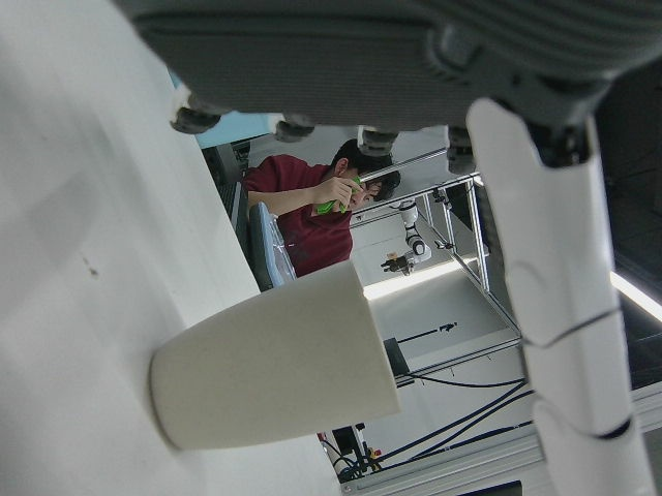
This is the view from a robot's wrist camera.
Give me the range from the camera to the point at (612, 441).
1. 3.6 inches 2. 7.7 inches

1.

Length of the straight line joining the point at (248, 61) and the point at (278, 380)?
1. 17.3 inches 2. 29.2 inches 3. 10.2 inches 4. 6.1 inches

4.

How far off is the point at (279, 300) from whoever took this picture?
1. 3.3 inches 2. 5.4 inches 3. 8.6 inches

3.

